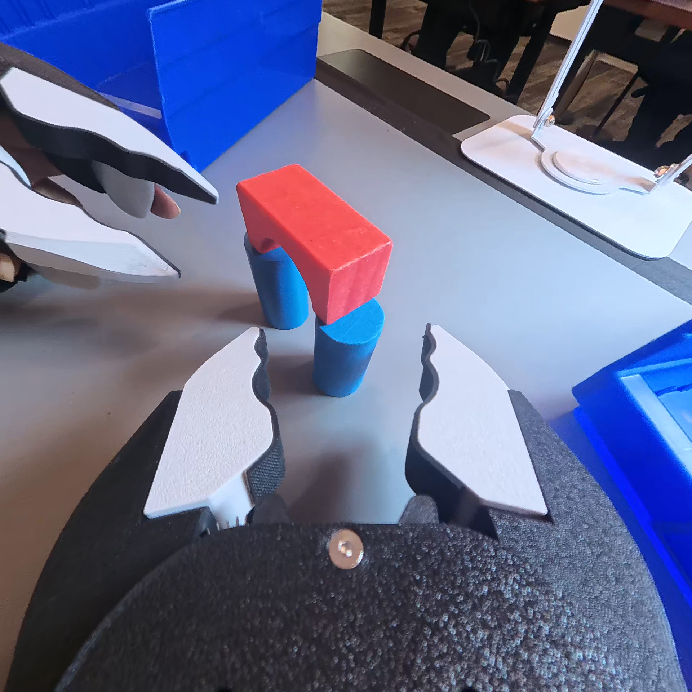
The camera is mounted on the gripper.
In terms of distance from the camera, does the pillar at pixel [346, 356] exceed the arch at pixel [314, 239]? Yes
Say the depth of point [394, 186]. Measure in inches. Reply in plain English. From the viewpoint of this photo, point [394, 186] is 11.0in away.
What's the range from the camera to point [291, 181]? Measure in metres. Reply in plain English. From where the picture was taken, point [291, 181] is about 0.118m away.
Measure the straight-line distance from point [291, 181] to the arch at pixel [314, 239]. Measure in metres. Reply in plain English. Measured in 3D, the distance from point [291, 181] to the arch at pixel [314, 239] is 0.036m.
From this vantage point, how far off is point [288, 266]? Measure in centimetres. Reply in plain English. The z-distance from the camera to point [288, 266] is 14.2cm.
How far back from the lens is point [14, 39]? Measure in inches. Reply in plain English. In this image, the depth of point [14, 39] is roughly 10.1in.
